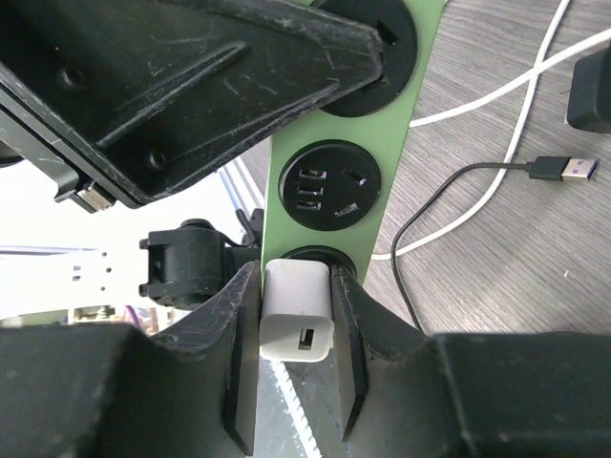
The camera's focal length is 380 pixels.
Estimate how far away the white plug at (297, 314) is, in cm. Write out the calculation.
True size: about 3.6 cm
Opposite edges: (294, 360), (301, 260)
Size in pixels = sqrt((301 - 294)^2 + (360 - 260)^2) = 100 px
Distance = focal length * true size / size in pixels = 380 * 3.6 / 100 = 13.7 cm
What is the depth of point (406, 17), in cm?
10.0
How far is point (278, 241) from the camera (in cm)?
14.1
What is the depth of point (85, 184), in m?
0.112
